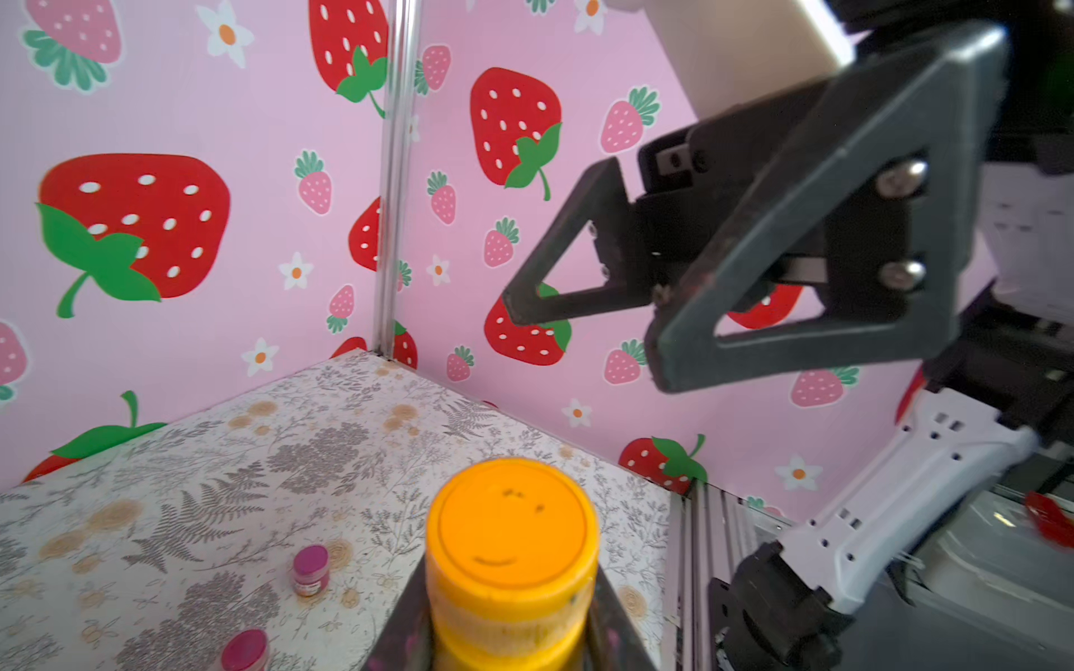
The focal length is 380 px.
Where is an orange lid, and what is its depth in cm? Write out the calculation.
Position in the image: (511, 538)
Edges: (426, 539), (598, 539)
Size in the image = 598 - 426 = 172 px
Real size ~ 3.0 cm
Depth = focal length * real size / size in the image = 380 * 3.0 / 172 = 6.6 cm
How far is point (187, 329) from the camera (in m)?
0.52
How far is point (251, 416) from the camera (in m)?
0.58
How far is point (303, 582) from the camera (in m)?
0.37
